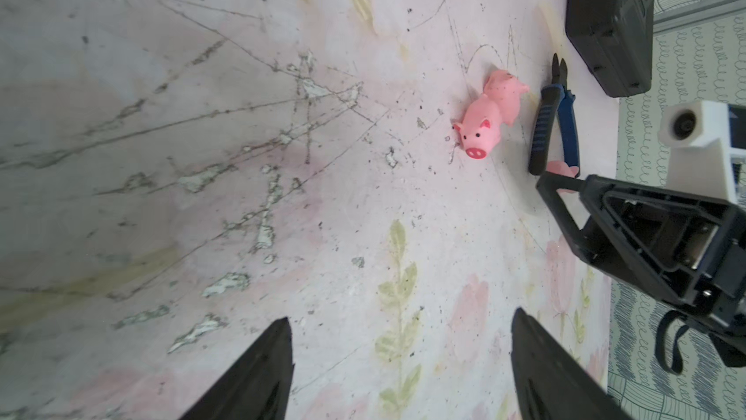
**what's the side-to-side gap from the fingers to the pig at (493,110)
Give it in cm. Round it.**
7cm right.

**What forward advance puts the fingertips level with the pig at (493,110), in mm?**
Roughly 165mm.

